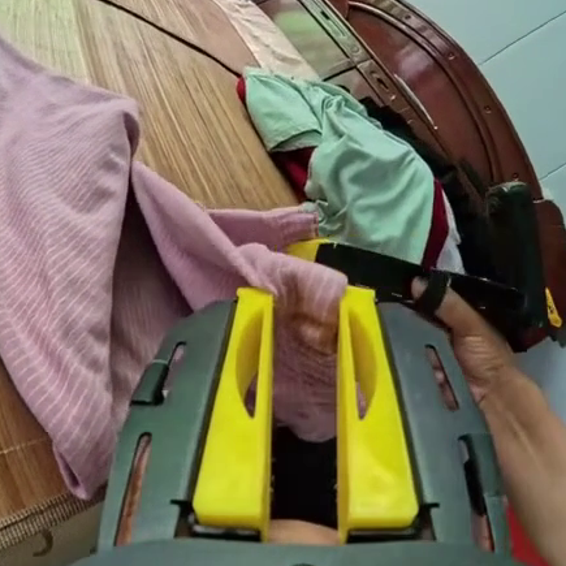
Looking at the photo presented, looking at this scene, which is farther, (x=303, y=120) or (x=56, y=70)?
(x=303, y=120)

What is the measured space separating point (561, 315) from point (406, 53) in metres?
1.378

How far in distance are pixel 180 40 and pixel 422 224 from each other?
68.7cm

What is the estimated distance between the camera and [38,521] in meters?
0.160

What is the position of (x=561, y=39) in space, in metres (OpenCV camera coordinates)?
(1.288, -1.172, 1.191)

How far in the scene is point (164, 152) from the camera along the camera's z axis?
46.8cm

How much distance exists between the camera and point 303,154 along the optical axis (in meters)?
0.729

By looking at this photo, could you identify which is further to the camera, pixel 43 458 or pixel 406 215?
pixel 406 215

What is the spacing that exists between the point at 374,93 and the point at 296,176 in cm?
98.7

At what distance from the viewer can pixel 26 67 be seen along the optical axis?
0.319 meters

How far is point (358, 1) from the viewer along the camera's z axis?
1.628 metres

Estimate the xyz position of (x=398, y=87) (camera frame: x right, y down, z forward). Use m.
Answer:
(0.491, -0.849, 1.414)

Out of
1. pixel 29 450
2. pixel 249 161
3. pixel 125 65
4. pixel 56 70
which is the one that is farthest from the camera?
pixel 249 161

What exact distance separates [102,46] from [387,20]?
65.27 inches

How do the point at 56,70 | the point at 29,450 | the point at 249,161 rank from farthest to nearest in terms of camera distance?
the point at 249,161 → the point at 56,70 → the point at 29,450

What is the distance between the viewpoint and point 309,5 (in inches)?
63.56

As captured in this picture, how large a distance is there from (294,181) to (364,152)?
6.37 inches

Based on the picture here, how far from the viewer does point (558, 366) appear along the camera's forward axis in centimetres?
136.5

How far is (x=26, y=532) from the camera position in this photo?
0.494 ft

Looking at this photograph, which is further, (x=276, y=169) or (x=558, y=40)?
(x=558, y=40)

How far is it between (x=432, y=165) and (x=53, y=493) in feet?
3.575

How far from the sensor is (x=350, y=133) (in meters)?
0.695

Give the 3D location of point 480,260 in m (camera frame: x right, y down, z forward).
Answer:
(0.524, -0.062, 0.886)
